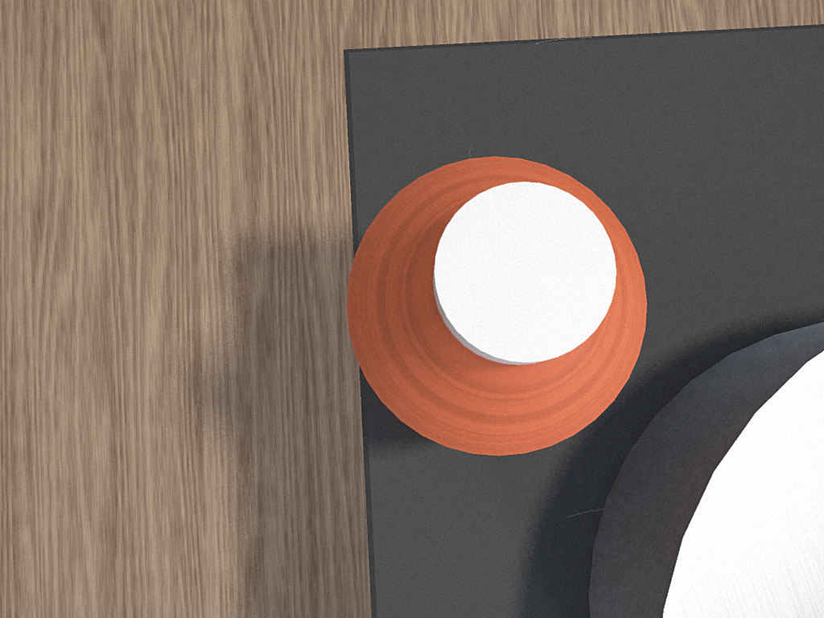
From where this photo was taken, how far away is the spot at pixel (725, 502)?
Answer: 0.362 metres
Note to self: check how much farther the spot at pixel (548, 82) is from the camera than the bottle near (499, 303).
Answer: 0.205 metres
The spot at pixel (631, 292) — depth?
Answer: 0.224 metres
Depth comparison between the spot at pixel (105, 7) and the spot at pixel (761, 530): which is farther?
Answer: The spot at pixel (105, 7)
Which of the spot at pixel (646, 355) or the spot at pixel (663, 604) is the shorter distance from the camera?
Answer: The spot at pixel (663, 604)
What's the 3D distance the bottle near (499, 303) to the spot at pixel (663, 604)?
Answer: 0.114 metres
